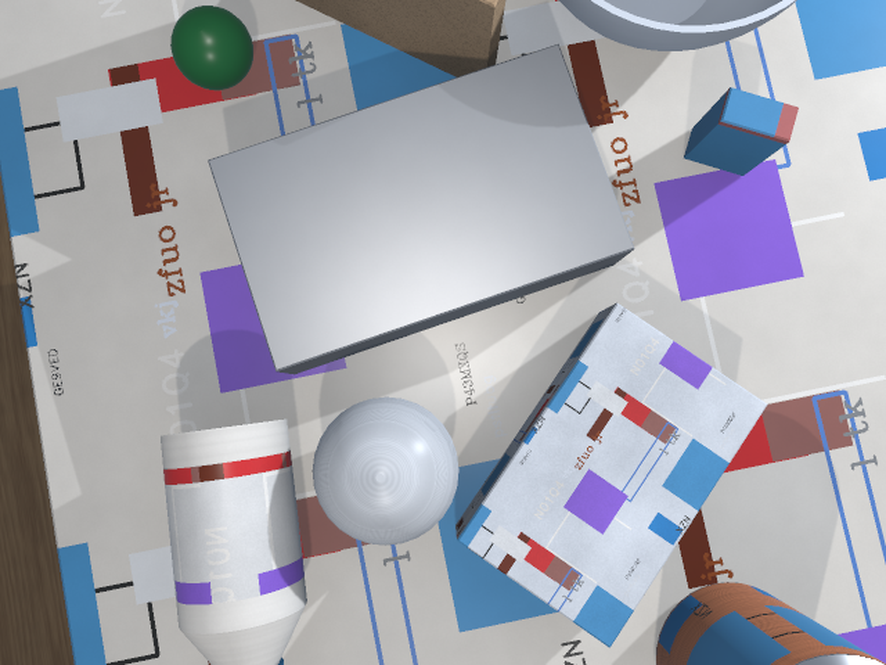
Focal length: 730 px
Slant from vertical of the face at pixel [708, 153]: 0°
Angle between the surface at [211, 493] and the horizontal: 1°
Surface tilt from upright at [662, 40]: 11°
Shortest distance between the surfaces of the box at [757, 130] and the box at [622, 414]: 0.093 m
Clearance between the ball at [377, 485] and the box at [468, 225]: 0.025 m
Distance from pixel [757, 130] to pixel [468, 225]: 0.137 m
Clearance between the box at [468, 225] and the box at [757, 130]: 0.054 m
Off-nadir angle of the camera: 5°
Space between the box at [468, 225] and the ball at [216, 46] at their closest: 0.044 m
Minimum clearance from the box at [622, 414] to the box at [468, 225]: 0.020 m
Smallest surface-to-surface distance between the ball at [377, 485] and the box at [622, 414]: 0.011 m
